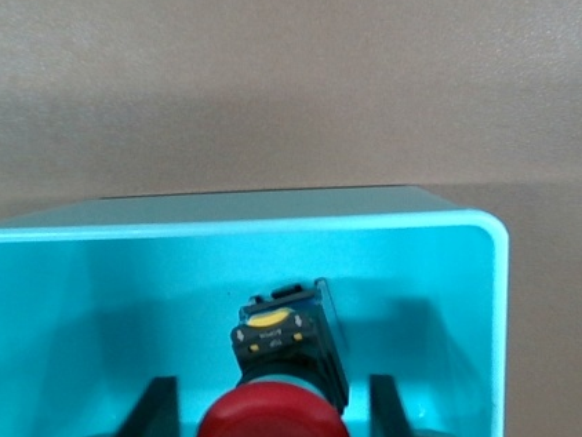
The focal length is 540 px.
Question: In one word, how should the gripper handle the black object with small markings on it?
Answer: Gently

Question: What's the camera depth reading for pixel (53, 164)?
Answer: 19.7 cm.

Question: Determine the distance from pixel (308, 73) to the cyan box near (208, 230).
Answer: 8.1 cm.

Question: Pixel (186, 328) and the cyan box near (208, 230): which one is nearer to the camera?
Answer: The cyan box near (208, 230).

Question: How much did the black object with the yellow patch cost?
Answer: Can't tell from the photo.

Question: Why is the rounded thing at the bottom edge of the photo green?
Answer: It's red, not green.

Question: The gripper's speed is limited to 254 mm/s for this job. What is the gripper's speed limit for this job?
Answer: The gripper's speed limit is 254 mm/s.

